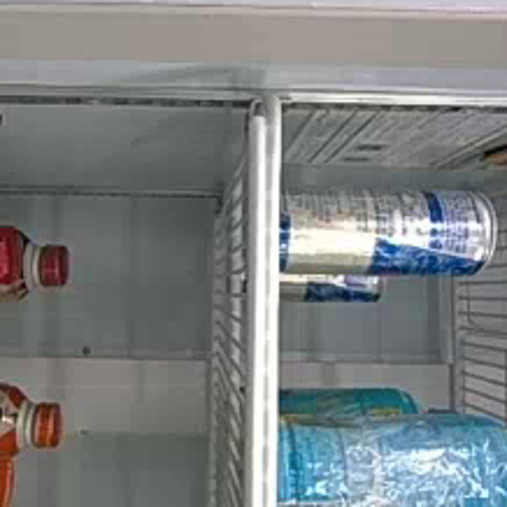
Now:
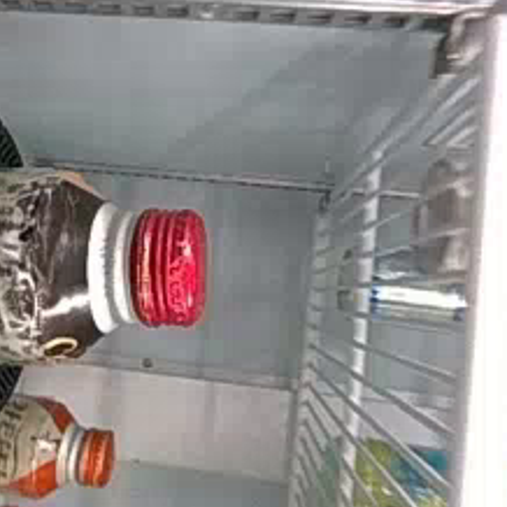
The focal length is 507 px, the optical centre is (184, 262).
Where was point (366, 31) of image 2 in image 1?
[201, 108]
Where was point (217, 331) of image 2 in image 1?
[142, 318]
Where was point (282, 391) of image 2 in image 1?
[198, 362]
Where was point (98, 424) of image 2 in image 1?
[46, 399]
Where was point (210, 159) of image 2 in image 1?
[122, 178]
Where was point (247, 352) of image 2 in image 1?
[169, 332]
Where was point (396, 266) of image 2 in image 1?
hidden
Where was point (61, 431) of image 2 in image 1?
[17, 407]
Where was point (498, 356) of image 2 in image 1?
[267, 312]
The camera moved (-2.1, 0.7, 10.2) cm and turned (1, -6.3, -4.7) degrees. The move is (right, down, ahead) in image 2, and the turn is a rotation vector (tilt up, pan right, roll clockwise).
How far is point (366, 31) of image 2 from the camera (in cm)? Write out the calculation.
Same point in image 1: (201, 108)
Lens distortion: small
With the camera's turn undone = (201, 108) rotated by (-1, 6.3, 4.7) degrees = (269, 120)
Shift in x = 269 - 366 = -97 px
Pixels from centre = 269 - 184 = 85 px
Depth = (focal length * move right - pixels from centre * move ahead) / shift = (507 * (-2.1) - 85 * 10.2) / (-97) = (-1064.7 - 867) / (-97) = -1931.7 / (-97) = 19.9 cm
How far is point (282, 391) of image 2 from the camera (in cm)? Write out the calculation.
Same point in image 1: (198, 362)
Lens distortion: small
With the camera's turn undone = (198, 362) rotated by (-1, 6.3, 4.7) degrees = (246, 375)
Shift in x = 246 - 282 = -36 px
Pixels from centre = 246 - 184 = 62 px
Depth = (focal length * move right - pixels from centre * move ahead) / shift = (507 * (-2.1) - 62 * 10.2) / (-36) = (-1064.7 - 632.4) / (-36) = -1697.1 / (-36) = 47.1 cm
